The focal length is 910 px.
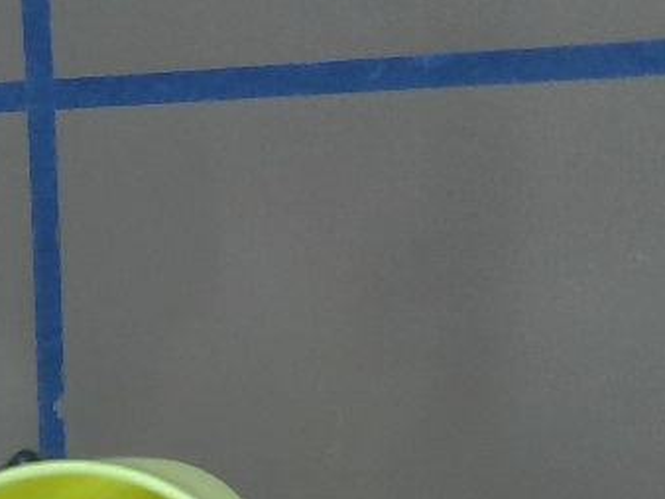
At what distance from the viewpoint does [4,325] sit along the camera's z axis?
29.7 centimetres

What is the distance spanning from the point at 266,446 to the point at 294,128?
0.101 metres

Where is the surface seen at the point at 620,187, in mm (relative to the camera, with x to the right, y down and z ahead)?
(82, -18, 272)

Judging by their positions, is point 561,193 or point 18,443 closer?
point 561,193

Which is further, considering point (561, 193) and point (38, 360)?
point (38, 360)

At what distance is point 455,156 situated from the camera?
0.276m

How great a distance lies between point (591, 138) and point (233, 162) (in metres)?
0.106

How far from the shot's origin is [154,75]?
0.285m

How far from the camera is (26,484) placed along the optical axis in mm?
164

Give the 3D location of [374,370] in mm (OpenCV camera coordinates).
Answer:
(13, 37, 283)

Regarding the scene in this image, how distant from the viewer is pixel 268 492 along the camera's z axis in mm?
290

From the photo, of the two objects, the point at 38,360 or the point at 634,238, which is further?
the point at 38,360

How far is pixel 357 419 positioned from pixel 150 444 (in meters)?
0.069

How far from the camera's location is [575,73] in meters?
0.271

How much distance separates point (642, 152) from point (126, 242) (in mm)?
158

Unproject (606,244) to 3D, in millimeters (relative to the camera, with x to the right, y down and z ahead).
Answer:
(79, -1, 273)

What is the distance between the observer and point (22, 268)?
29.5cm

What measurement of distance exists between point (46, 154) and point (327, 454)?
134 millimetres

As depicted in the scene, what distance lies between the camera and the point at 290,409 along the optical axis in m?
0.287

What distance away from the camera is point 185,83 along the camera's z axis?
284 millimetres

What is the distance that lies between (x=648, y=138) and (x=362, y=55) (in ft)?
0.278
